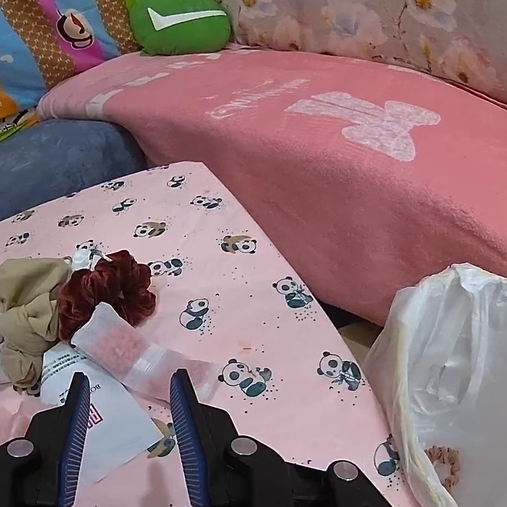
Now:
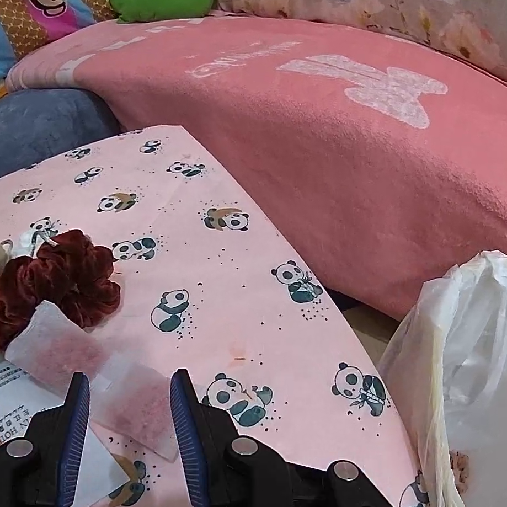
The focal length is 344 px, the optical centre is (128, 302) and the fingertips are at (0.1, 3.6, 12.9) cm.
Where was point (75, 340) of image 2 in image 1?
[125, 331]
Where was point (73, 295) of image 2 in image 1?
[120, 301]
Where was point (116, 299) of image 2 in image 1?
[153, 305]
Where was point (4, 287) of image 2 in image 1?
[70, 290]
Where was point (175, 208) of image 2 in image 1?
[197, 235]
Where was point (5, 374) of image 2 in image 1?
[66, 359]
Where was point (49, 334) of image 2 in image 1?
[106, 326]
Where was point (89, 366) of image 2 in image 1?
[134, 351]
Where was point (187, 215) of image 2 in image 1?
[208, 241]
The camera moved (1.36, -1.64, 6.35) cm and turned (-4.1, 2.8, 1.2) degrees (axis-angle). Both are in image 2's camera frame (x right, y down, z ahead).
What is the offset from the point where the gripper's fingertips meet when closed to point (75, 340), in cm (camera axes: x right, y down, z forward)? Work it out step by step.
In image 1: (125, 331)
Lens distortion: small
With the camera's turn undone = (125, 331) rotated by (4.1, -2.8, -1.2) degrees = (109, 307)
Disparity in x = 109 - 75 = 34 px
Pixels from centre = 109 - 128 = -19 px
Depth = (focal length · move right - pixels from centre · move ahead) / disparity = (344 · 1.36 - (-19) · 6.35) / 34 = (467.84 - (-120.65)) / 34 = 588.49 / 34 = 17.3 cm
Right of the camera = (x - centre x) · depth / focal length = (75 - 128) · 17.3 / 344 = -2.7 cm
Down from the camera = (y - centre y) · depth / focal length = (340 - 302) · 17.3 / 344 = 1.9 cm
Offset = (right, down, depth) - fingertips = (-2.7, 1.9, 17.3) - (0.1, 3.6, 12.9) = (-2.8, -1.7, 4.4) cm
Between the fingers? no
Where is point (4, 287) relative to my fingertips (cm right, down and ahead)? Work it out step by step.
In image 1: (70, 290)
Lens distortion: too large to triangulate
Estimated depth ≈ 17.7 cm
Right of the camera ≈ -6.7 cm
Down from the camera ≈ -0.8 cm
Offset = (right, down, depth) - fingertips = (-6.7, -0.8, 17.7) - (0.1, 3.6, 12.9) = (-6.8, -4.4, 4.8) cm
Between the fingers? no
